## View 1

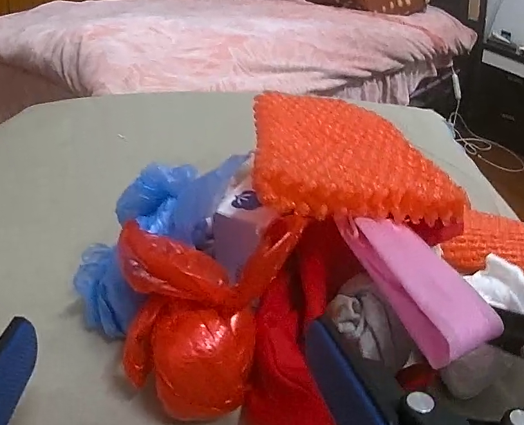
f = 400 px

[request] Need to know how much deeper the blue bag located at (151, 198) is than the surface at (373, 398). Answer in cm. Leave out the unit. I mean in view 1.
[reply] 10.5
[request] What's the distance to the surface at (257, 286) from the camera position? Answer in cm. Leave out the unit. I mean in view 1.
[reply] 16.1
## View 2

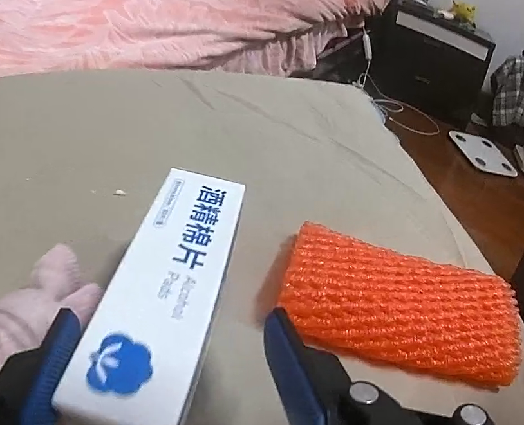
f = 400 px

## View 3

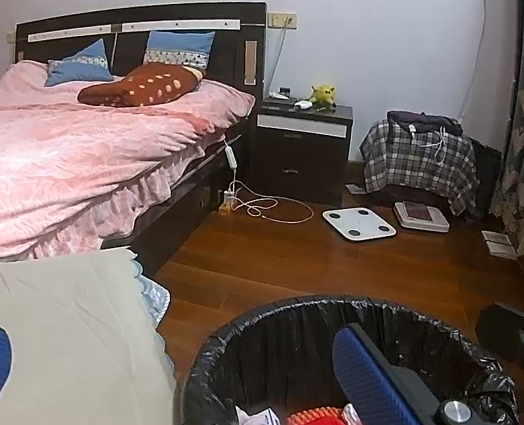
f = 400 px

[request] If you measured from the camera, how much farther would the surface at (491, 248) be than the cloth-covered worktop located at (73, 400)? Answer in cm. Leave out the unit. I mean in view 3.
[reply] 147.4
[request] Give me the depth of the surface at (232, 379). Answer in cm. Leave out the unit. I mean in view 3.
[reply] 40.1
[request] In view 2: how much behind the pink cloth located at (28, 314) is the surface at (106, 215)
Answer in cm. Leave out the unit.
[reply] 9.3
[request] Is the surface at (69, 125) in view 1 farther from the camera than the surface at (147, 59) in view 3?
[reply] No
